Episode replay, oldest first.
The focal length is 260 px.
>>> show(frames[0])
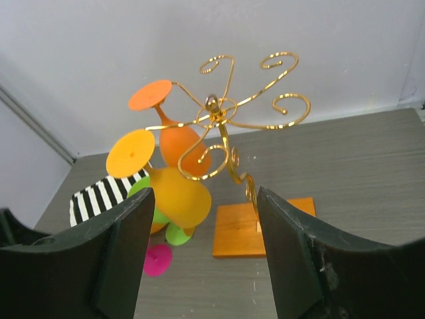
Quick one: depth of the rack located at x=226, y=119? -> about 34.3 centimetres
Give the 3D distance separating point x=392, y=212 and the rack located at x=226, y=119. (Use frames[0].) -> about 38.9 centimetres
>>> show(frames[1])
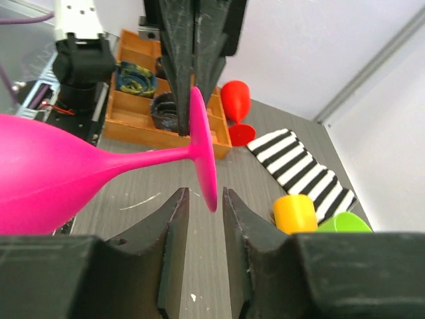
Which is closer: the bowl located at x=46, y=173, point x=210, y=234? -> the bowl located at x=46, y=173
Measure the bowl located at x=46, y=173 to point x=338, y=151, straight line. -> about 91.6 centimetres
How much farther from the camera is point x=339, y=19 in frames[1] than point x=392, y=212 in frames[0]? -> 21.6 centimetres
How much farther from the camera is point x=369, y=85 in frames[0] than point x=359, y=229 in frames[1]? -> 23.9 centimetres
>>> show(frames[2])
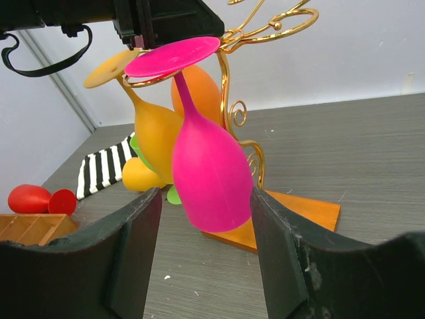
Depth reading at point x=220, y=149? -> about 23.3 centimetres
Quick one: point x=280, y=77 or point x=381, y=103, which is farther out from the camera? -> point x=280, y=77
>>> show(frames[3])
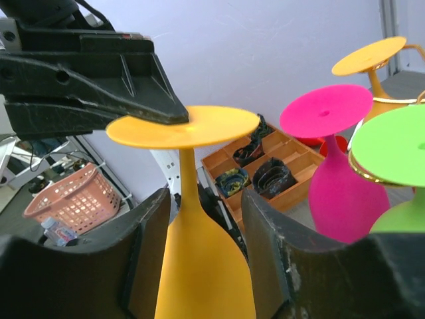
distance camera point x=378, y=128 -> about 16.8 centimetres
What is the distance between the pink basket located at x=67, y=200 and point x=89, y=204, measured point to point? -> about 7.2 centimetres
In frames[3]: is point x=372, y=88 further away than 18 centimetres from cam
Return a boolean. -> true
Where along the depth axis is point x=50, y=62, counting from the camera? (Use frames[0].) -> about 73.1 centimetres
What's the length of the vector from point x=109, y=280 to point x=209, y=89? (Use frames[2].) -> about 34.0 centimetres
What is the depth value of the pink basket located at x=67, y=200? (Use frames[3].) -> about 86.0 centimetres
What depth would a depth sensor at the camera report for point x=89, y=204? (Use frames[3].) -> about 89.1 centimetres
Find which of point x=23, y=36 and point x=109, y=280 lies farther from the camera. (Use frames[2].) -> point x=23, y=36
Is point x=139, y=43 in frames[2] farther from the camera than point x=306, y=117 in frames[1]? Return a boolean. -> false
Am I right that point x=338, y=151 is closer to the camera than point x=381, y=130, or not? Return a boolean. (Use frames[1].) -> false
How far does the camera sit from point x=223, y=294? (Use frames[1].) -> about 41.4 centimetres
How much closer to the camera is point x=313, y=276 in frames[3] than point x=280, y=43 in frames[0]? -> 54.9 centimetres
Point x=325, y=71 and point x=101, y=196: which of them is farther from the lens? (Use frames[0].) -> point x=101, y=196
